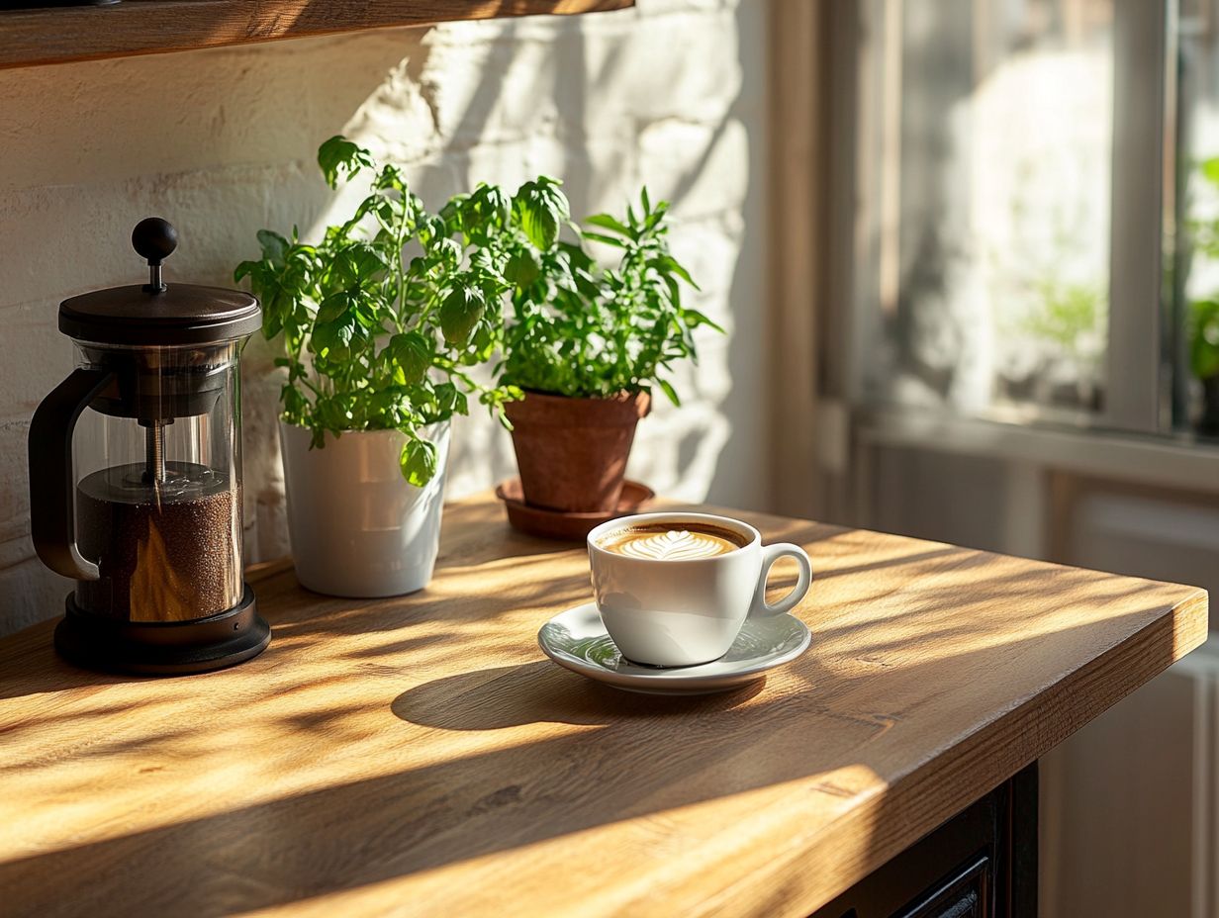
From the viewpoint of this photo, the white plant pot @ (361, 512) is 1.44 metres away.
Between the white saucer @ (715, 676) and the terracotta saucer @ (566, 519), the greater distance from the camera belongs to the terracotta saucer.
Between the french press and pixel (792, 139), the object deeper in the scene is pixel (792, 139).
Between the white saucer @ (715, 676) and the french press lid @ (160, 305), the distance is 0.37 metres.
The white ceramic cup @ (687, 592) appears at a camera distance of 1.27 metres.
